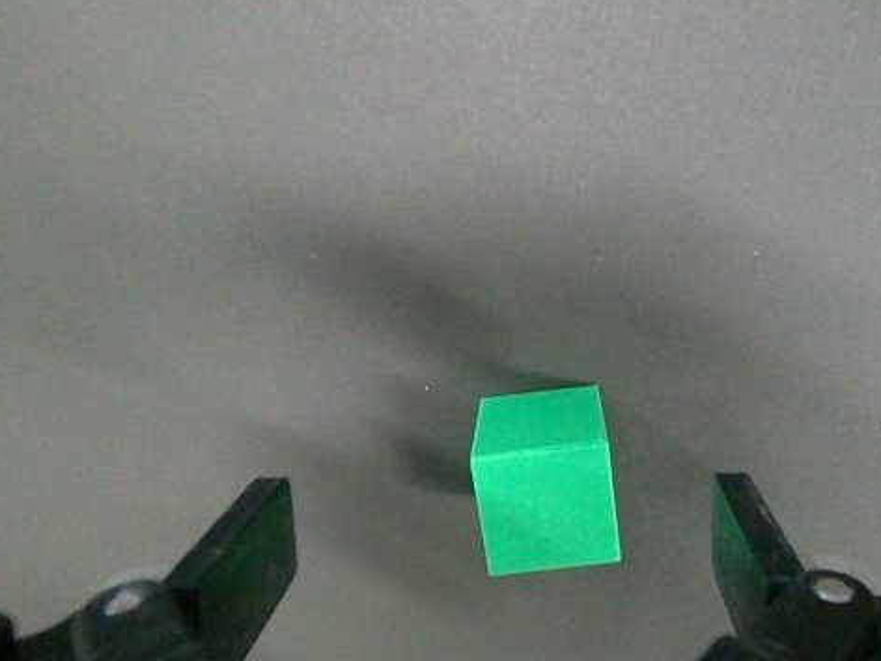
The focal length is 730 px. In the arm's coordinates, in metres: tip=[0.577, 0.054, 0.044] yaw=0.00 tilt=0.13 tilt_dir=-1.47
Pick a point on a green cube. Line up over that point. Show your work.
Green cube: at (542, 452)
Spot straight below the gripper: (507, 495)
Gap right in the image ≈ 0.009 m
Gap up in the image ≈ 0.011 m
Image right, in the arm's axes = (cos(yaw), sin(yaw)) = (cos(0.00), sin(0.00)) = (1.000, 0.000)
Image up, in the arm's axes = (-sin(yaw), cos(yaw)) = (0.000, 1.000)
Move = gap right × image right + gap up × image up = 0.009 × (1.000, 0.000) + 0.011 × (0.000, 1.000) = (0.009, 0.011) m
Target = tip + move = (0.577, 0.054) + (0.009, 0.011) = (0.586, 0.065) m
Length of the move = √(0.009² + 0.011²) = 0.014 m
Lined up before moving (within 0.02 m)? 0.014 < 0.02, so yes
